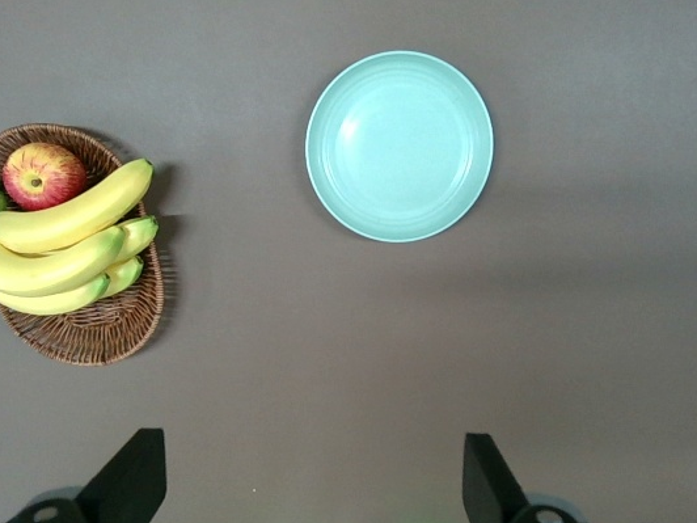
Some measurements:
### Estimate the distance from the camera to the spot at column 53, row 359. Give it in cm. Leave out the unit.
63.1

### How much distance separates the camera from the spot at column 440, row 431 (cm)? Leave out the unit.
64.4

### From the camera's point of view, which is nearer: the spot at column 338, row 518 or the spot at column 15, row 49?
spot at column 15, row 49

### The spot at column 15, row 49 to the spot at column 668, row 219, how far (cm)? Leave out the unit.
75.0

### Please tell me the depth of the spot at column 668, row 219 as seen from the camera. Give it in cm. Leave out the unit.
57.8

### Depth estimate for the spot at column 215, row 109, please. Give it in cm. Leave out the unit.
55.8

### is the spot at column 258, row 324 closer than 32 centimetres to the camera
(Y/N)
N

